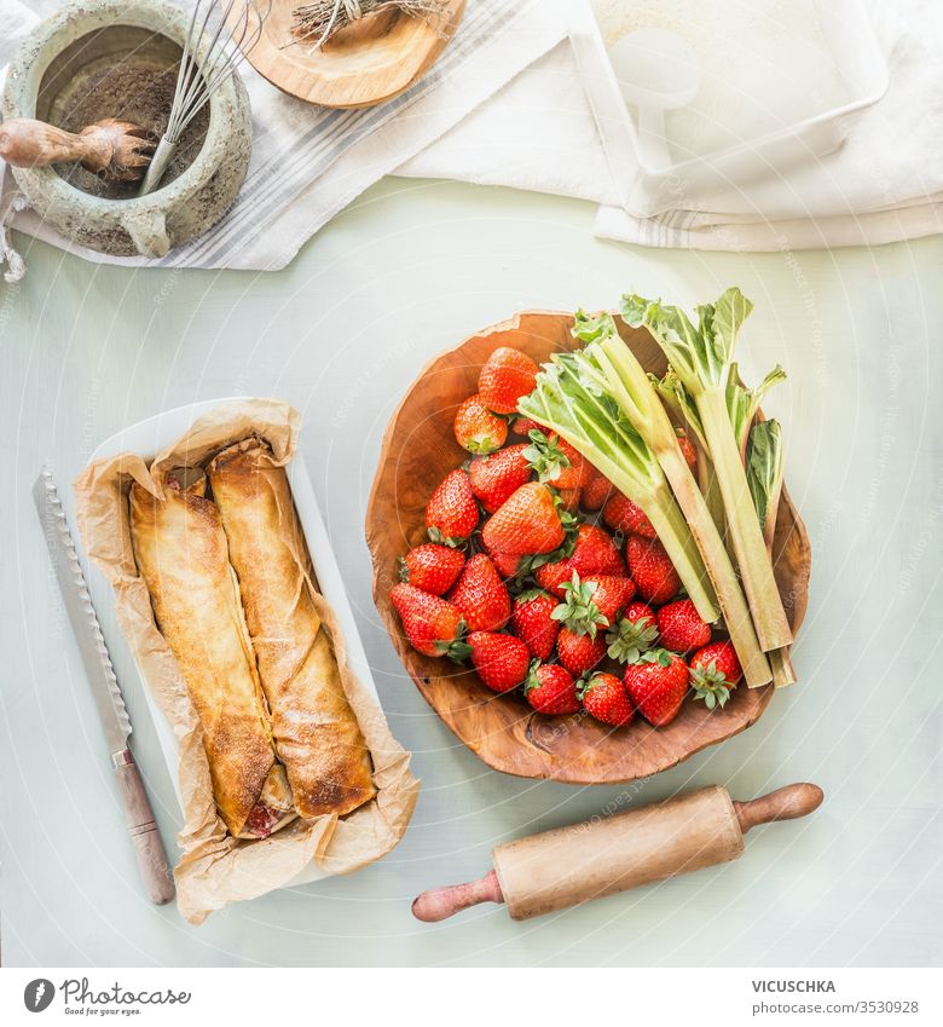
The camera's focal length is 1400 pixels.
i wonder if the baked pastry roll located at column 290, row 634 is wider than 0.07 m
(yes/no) No.
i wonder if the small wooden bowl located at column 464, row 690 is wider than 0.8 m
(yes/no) No.
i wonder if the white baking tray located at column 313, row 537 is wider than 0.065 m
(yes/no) Yes.
